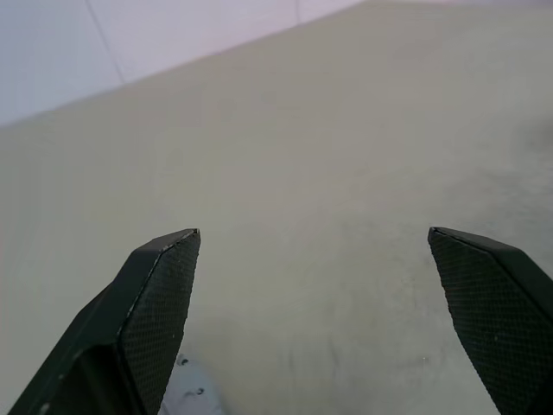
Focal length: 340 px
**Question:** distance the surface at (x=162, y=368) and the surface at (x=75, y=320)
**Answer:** Roughly 2.1 cm

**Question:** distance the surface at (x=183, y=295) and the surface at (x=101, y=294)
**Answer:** Roughly 2.3 cm

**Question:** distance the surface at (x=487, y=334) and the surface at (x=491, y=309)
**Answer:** Roughly 0.6 cm

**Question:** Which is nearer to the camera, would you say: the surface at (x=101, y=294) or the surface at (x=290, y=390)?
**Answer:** The surface at (x=101, y=294)

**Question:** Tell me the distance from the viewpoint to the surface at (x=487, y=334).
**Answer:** Roughly 7.5 cm

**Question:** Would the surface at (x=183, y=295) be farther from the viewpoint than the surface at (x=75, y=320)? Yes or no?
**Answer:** Yes

